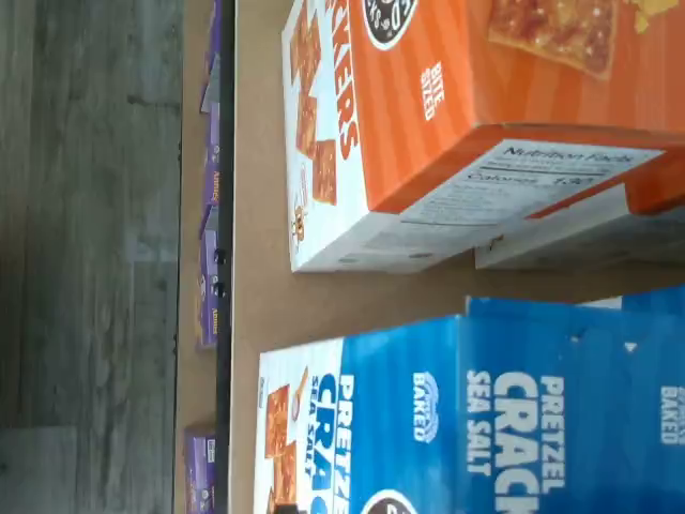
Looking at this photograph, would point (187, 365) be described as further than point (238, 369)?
Yes

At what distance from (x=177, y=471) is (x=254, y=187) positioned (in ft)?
2.30

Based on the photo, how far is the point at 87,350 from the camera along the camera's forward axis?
0.97m

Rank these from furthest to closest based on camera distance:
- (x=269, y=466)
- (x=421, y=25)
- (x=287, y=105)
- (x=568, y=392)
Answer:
(x=287, y=105), (x=269, y=466), (x=421, y=25), (x=568, y=392)

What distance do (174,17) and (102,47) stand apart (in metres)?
0.13

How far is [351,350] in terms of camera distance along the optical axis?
0.20 metres

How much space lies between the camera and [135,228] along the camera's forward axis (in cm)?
102.8

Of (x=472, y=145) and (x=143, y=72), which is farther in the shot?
(x=143, y=72)

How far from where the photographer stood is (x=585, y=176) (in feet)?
0.64

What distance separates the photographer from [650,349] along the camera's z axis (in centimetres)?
15.2

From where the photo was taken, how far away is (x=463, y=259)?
37.9cm

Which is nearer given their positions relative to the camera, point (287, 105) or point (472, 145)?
point (472, 145)

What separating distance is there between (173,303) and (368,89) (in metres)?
0.86

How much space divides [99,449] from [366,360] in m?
0.89

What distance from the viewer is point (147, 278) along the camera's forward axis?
3.345ft

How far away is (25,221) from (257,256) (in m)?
0.78

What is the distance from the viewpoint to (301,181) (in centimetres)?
32.0

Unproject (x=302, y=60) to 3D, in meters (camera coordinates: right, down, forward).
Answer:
(-0.024, -0.101, 0.313)

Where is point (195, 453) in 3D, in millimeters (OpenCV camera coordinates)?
(-181, 213, 749)

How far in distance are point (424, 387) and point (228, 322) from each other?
237 mm

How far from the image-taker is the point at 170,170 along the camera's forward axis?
1.06 meters

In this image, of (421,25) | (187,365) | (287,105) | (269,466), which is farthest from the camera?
(187,365)

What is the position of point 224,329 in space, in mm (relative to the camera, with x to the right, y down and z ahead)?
(-75, 36, 380)
